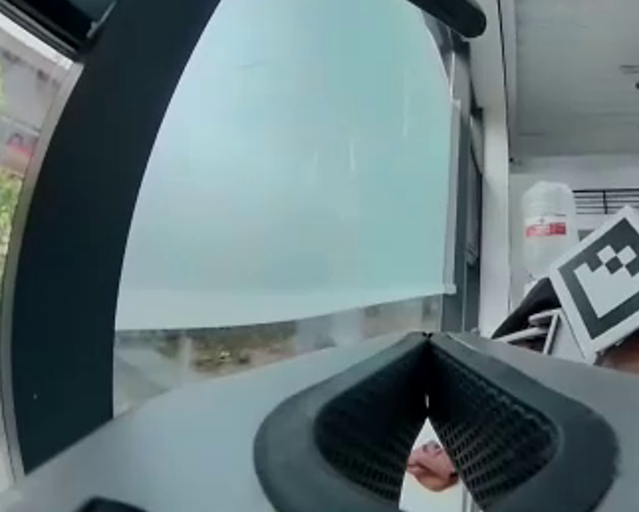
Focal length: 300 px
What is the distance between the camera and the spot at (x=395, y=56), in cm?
Approximately 89.2 centimetres.
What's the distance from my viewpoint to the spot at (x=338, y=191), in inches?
It's 27.3 inches away.
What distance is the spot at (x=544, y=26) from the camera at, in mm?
About 1527 millimetres.
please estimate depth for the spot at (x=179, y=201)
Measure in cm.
39.1 centimetres, roughly.
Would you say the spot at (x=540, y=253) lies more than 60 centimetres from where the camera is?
yes
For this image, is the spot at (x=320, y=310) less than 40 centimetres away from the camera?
no
